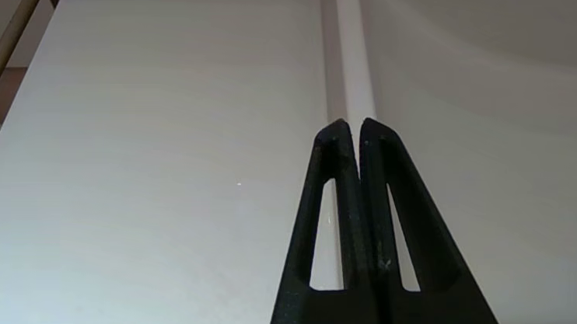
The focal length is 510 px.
1. What's the z-distance of the spot at column 148, row 308 from the camera?
approx. 0.266 m
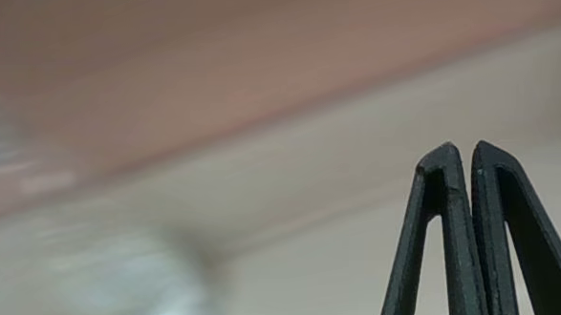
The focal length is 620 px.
2. What's the z-distance of the spot at column 536, row 120 from the camera?
approx. 0.444 m
